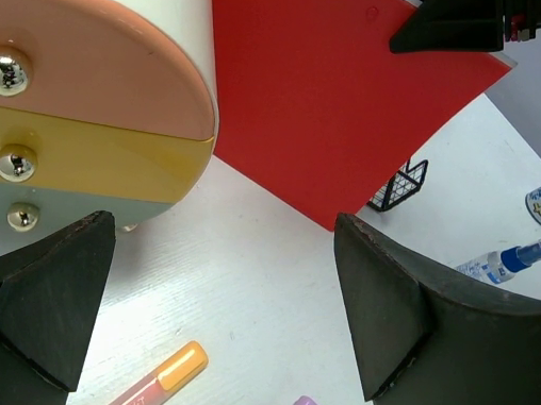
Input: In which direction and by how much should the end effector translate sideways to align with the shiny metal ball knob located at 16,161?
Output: Left by 4.9 inches.
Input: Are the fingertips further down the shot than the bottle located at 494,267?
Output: No.
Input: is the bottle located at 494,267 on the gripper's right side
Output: Yes.
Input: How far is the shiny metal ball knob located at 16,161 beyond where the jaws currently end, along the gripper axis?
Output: Roughly 3.0 inches.
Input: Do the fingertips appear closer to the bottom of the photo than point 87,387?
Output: No.
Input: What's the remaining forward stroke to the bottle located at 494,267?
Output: Roughly 4.5 inches.
